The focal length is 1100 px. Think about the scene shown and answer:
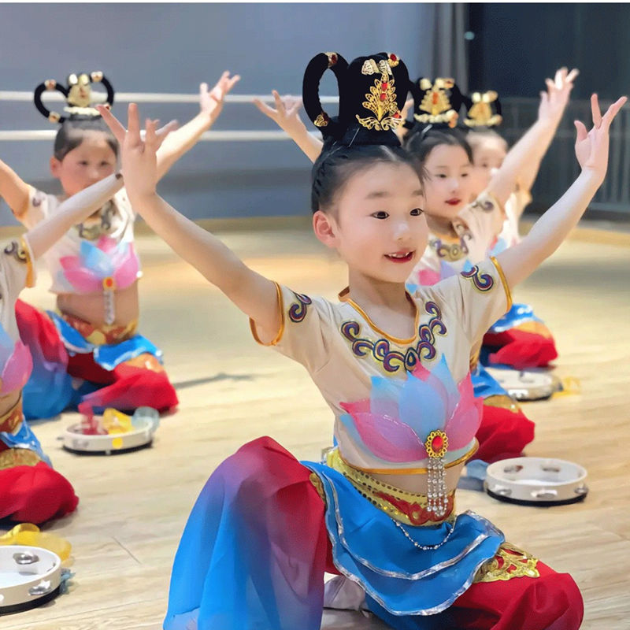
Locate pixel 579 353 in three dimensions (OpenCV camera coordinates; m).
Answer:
(0.90, 0.13, 3.72)

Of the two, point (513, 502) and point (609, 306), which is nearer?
point (513, 502)

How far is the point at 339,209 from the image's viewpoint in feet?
5.51

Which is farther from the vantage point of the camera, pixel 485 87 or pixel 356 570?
pixel 485 87

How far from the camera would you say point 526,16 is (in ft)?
25.1

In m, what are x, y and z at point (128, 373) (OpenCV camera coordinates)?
(-0.52, 0.16, 3.03)

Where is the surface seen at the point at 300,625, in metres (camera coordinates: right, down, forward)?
(-0.02, 0.44, 1.54)

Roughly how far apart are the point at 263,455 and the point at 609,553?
0.78 metres

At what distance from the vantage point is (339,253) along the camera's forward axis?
1734 millimetres

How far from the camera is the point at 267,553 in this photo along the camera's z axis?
1.53m

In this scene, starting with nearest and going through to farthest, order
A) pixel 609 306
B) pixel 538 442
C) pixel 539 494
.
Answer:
pixel 539 494, pixel 538 442, pixel 609 306

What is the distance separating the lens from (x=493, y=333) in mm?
3547

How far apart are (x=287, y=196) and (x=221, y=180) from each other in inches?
22.2

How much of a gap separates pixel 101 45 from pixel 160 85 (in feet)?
1.55

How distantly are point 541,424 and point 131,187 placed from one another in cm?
174

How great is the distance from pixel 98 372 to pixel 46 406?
0.18m

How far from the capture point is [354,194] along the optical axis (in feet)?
5.43

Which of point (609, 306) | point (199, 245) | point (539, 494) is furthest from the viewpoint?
point (609, 306)

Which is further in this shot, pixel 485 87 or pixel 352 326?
pixel 485 87

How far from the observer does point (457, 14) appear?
310 inches

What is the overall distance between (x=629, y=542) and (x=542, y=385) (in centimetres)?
113

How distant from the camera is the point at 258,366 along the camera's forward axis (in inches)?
143

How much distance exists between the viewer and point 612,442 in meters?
2.71
